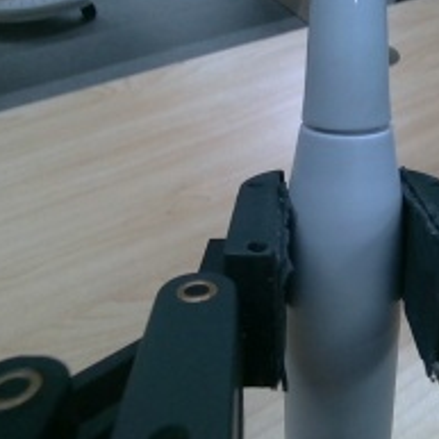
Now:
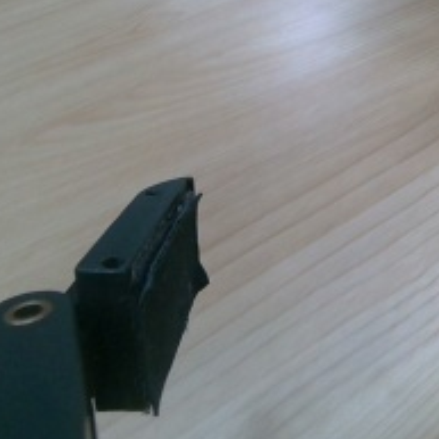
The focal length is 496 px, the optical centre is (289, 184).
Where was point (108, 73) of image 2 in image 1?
[147, 254]
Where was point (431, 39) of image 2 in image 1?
hidden
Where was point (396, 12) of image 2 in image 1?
hidden
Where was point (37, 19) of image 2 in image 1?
[91, 192]
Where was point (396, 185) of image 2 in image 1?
hidden
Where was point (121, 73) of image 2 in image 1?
[158, 255]
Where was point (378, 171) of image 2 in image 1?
hidden
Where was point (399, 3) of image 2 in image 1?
hidden
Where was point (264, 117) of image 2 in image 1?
hidden
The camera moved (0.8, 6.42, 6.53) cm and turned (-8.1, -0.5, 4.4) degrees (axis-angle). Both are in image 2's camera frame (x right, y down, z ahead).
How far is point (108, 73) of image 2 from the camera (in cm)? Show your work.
Same point in image 1: (147, 254)
Lens distortion: small
With the camera's turn undone = (147, 254) rotated by (8.1, 0.5, -4.4) degrees = (156, 194)
Disparity in y = 194 - 73 = 121 px
Pixels from centre = 194 - 184 = 10 px
Depth = (focal length * move down - pixels from centre * move ahead) / disparity = (496 * 6.42 - 10 * 6.53) / 121 = (3184.32 - 65.3) / 121 = 3119.02 / 121 = 25.8 cm
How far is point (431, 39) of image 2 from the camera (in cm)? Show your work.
Same point in image 1: hidden, so can't triangulate
Depth ≈ 26.5 cm
